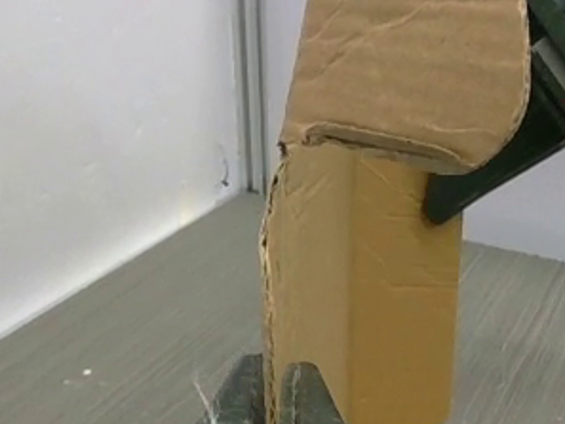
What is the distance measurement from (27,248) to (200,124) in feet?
0.930

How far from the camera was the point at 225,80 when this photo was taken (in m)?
0.936

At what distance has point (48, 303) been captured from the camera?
2.366 ft

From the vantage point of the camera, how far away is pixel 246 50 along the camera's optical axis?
3.066 feet

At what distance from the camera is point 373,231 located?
0.392 m

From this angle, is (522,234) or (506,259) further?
(522,234)

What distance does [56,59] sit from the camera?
2.316ft

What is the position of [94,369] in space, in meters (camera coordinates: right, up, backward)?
(-0.159, -0.133, -0.617)

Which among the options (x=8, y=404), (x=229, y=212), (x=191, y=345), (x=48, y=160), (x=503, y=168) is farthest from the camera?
(x=229, y=212)

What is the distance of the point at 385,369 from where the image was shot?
1.343 feet

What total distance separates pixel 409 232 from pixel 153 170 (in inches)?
19.93

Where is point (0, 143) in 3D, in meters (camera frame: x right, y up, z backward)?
(-0.250, 0.060, -0.667)

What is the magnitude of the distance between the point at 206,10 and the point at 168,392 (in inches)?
18.76

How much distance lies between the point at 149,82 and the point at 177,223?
16.6 cm

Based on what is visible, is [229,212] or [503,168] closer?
[503,168]

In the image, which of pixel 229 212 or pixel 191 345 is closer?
pixel 191 345

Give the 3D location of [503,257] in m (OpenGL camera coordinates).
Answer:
(0.233, -0.049, -0.789)

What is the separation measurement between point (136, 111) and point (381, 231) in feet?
1.575

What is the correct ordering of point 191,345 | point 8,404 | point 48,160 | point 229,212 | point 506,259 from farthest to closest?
point 229,212
point 506,259
point 48,160
point 191,345
point 8,404

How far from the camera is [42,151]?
27.92 inches

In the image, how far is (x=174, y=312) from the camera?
70.0 centimetres

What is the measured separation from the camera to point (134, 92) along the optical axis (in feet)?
2.636

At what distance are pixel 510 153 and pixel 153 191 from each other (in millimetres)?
547
